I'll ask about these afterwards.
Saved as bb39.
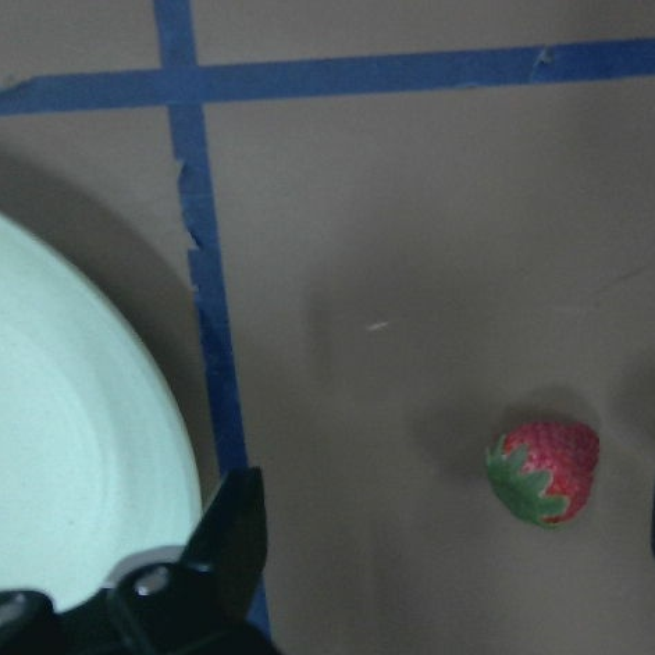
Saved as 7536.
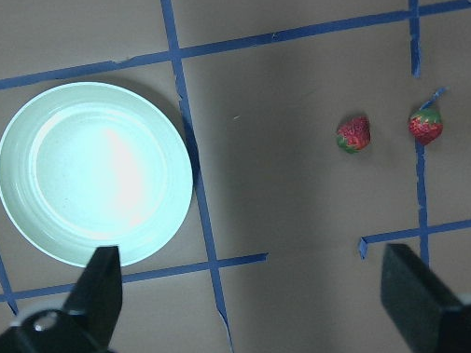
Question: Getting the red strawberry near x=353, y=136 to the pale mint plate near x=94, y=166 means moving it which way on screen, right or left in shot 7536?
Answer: left

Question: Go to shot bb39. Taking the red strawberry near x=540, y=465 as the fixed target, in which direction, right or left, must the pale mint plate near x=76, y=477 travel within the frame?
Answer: right

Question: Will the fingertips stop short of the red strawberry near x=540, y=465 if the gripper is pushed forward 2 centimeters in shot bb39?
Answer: Yes

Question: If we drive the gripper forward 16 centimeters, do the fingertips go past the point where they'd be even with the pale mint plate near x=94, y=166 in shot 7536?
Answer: No

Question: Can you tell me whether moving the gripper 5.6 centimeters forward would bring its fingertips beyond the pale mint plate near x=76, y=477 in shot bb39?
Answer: Yes

